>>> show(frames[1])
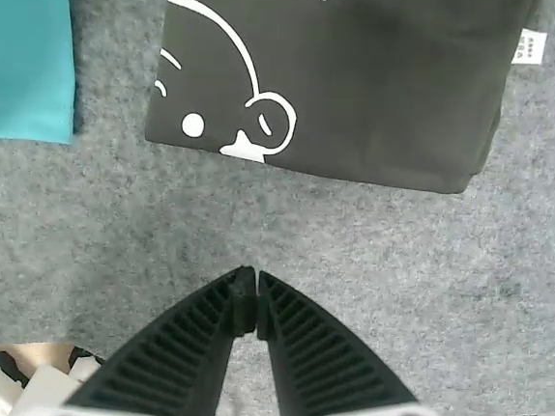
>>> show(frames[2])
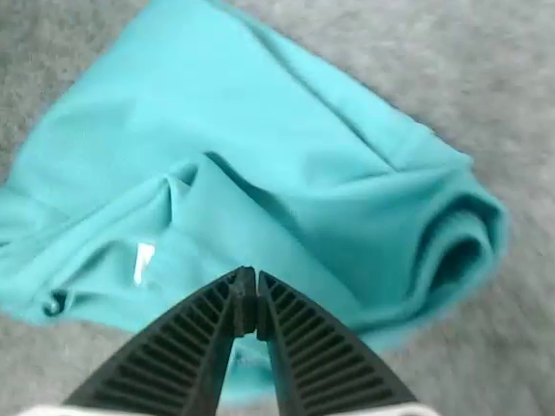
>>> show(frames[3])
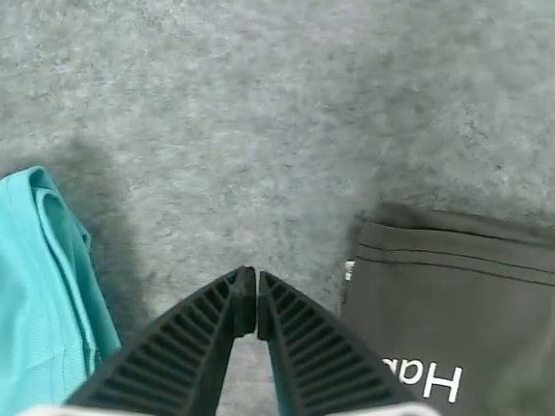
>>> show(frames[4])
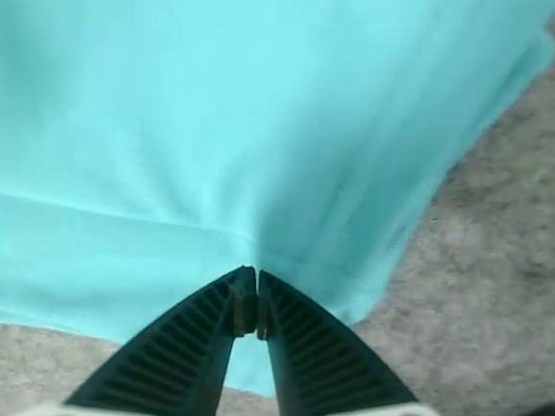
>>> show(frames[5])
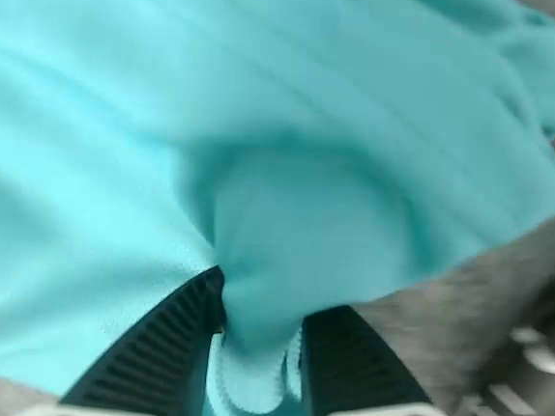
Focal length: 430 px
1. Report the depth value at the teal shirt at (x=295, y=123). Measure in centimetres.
12.3 centimetres
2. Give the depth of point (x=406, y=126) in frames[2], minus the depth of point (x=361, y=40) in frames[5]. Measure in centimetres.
7.5 centimetres
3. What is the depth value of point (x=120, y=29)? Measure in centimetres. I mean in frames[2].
18.4 centimetres
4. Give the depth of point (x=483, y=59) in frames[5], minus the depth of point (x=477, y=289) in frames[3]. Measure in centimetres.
-10.0 centimetres
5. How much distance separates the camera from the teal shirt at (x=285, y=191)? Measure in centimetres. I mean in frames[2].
17.5 centimetres
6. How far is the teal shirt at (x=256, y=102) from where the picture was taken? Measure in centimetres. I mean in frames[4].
12.2 centimetres
